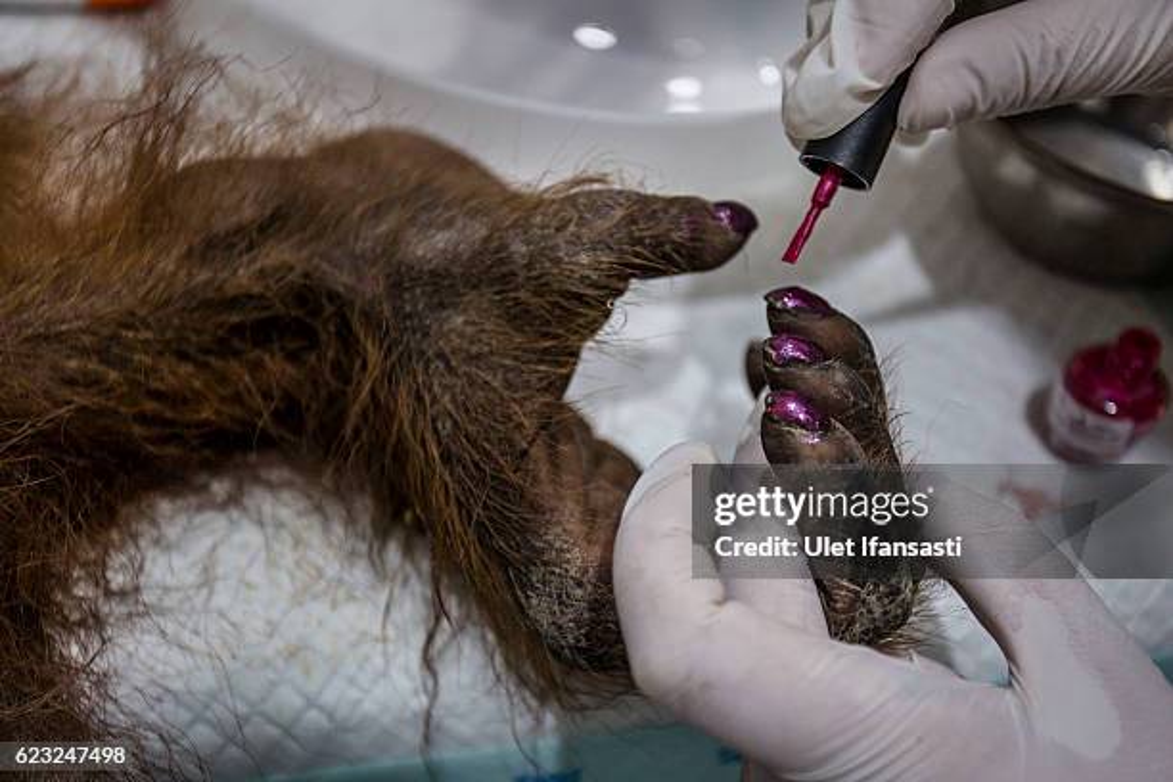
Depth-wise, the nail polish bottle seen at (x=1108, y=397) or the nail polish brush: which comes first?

Closer: the nail polish brush

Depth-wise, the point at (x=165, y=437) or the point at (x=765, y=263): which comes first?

Closer: the point at (x=165, y=437)

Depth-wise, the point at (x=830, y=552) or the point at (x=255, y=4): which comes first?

Closer: the point at (x=830, y=552)

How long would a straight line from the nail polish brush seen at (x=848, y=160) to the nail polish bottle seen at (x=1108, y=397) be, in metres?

0.127 m or so.

